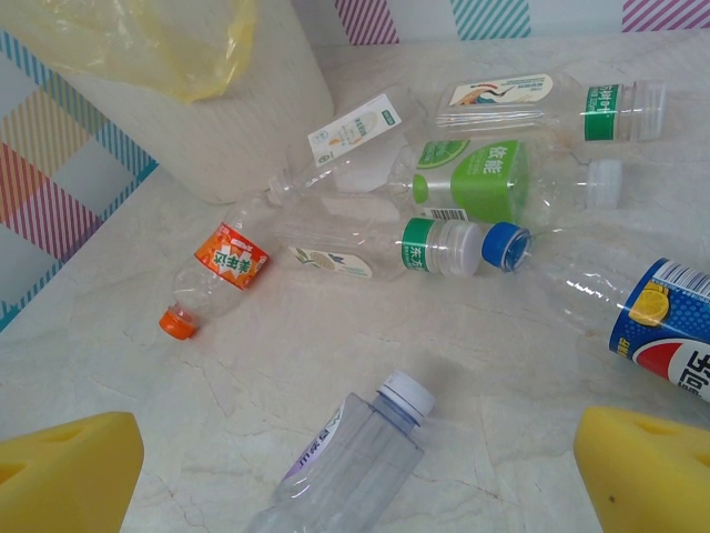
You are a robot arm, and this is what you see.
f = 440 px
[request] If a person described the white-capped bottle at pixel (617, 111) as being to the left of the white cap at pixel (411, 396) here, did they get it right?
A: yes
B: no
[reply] B: no
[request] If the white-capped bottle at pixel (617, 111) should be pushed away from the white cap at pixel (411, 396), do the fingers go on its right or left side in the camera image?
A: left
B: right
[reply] A: left
